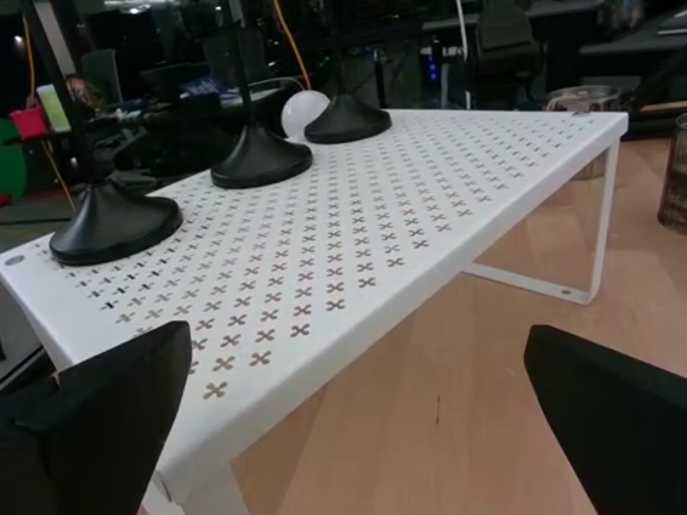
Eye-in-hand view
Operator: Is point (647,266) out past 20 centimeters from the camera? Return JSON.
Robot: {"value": true}
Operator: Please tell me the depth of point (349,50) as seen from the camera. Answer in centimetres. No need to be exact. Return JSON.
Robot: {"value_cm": 213}
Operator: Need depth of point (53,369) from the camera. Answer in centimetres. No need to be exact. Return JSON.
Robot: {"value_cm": 36}
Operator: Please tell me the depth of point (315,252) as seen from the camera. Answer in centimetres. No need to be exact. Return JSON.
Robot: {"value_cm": 19}
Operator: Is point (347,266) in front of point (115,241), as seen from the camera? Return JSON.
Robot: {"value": true}
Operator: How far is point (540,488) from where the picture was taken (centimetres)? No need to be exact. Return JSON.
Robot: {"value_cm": 24}
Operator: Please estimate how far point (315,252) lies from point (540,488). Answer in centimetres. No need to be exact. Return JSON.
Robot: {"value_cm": 17}
